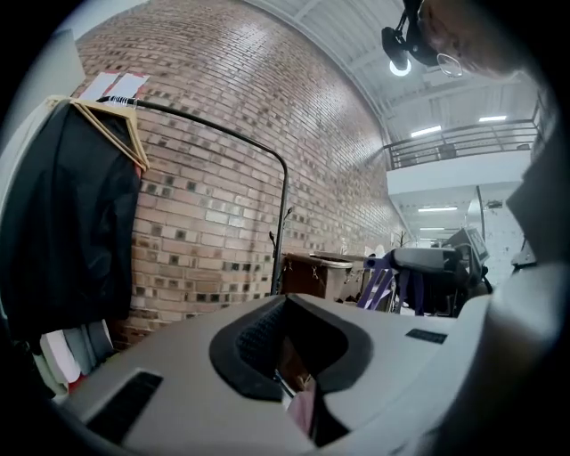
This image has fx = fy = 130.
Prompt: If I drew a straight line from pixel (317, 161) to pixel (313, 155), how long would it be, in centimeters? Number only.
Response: 6.6

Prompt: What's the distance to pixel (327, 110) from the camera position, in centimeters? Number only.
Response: 134.0

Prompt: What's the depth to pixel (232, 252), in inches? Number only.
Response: 27.5

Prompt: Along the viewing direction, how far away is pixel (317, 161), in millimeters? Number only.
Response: 1153

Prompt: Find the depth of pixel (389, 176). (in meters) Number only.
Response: 2.949

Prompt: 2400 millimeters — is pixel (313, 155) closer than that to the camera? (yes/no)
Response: Yes

